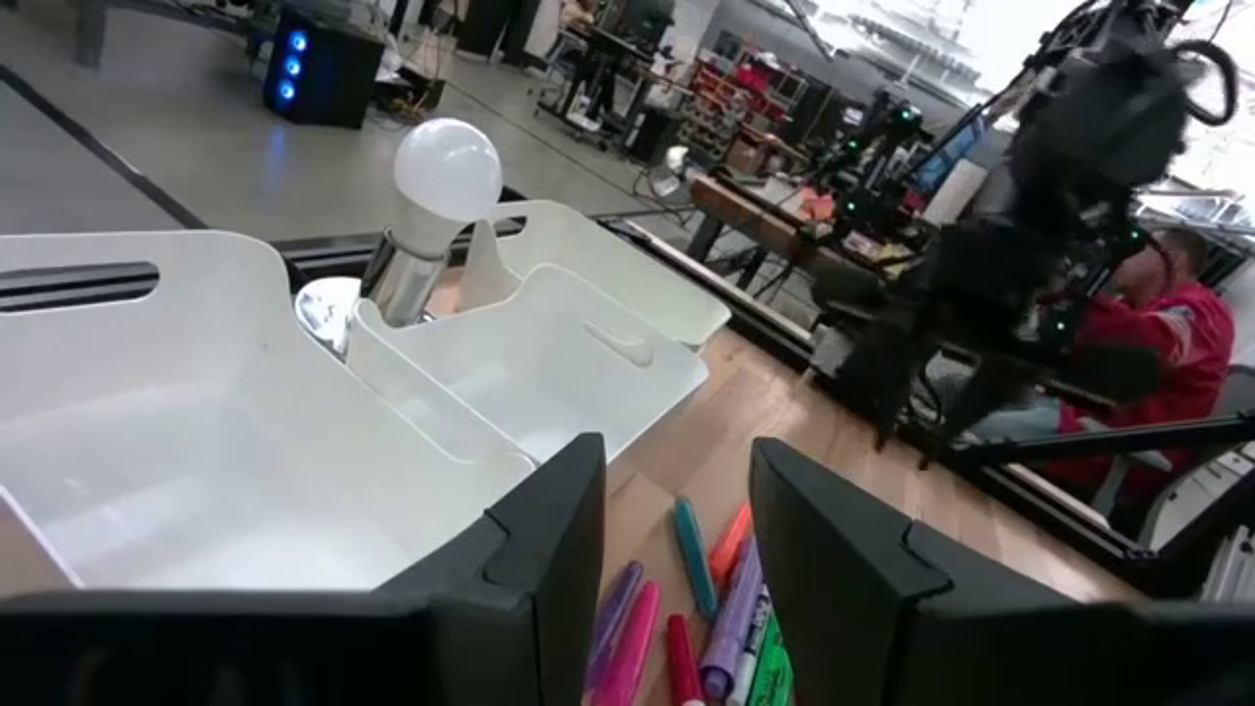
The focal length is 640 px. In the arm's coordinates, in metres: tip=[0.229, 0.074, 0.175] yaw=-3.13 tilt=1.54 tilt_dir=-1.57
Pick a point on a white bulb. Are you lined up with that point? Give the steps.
White bulb: at (446, 167)
Spot straight below the gripper: below the picture
Offset right in the picture: about -0.110 m
Offset up in the picture: about 0.249 m
Picture right, in the arm's axes = (cos(yaw), sin(yaw)) = (cos(-3.13), sin(-3.13)) = (-1.000, -0.012)
Picture up, in the arm's axes = (-sin(yaw), cos(yaw)) = (0.012, -1.000)
Move = offset right * picture right + offset up * picture up = -0.110 * (-1.000, -0.012) + 0.249 * (0.012, -1.000) = (0.113, -0.248) m
New position = tip + move = (0.229, 0.074) + (0.113, -0.248) = (0.342, -0.174) m
Length of the move = sqrt(0.113^2 + (-0.248)^2) = 0.273 m
Lined up (within 0.02 m)? 0.273 >= 0.02, so no
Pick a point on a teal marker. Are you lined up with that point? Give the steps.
Teal marker: at (687, 520)
Spot straight below the gripper: below the picture
Offset right in the picture: about 0.100 m
Offset up in the picture: about 0.234 m
Picture right, in the arm's axes = (cos(yaw), sin(yaw)) = (cos(-3.13), sin(-3.13)) = (-1.000, -0.012)
Picture up, in the arm's axes = (-sin(yaw), cos(yaw)) = (0.012, -1.000)
Move = offset right * picture right + offset up * picture up = 0.100 * (-1.000, -0.012) + 0.234 * (0.012, -1.000) = (-0.097, -0.235) m
New position = tip + move = (0.229, 0.074) + (-0.097, -0.235) = (0.132, -0.161) m
Length of the move = sqrt((-0.097)^2 + (-0.235)^2) = 0.254 m
Lined up (within 0.02 m)? 0.254 >= 0.02, so no
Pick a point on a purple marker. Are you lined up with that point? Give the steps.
Purple marker: at (730, 634)
Spot straight below the gripper: below the picture
Offset right in the picture: about 0.117 m
Offset up in the picture: about 0.150 m
Picture right, in the arm's axes = (cos(yaw), sin(yaw)) = (cos(-3.13), sin(-3.13)) = (-1.000, -0.012)
Picture up, in the arm's axes = (-sin(yaw), cos(yaw)) = (0.012, -1.000)
Move = offset right * picture right + offset up * picture up = 0.117 * (-1.000, -0.012) + 0.150 * (0.012, -1.000) = (-0.115, -0.151) m
New position = tip + move = (0.229, 0.074) + (-0.115, -0.151) = (0.114, -0.077) m
Length of the move = sqrt((-0.115)^2 + (-0.151)^2) = 0.190 m
Lined up (within 0.02 m)? 0.190 >= 0.02, so no
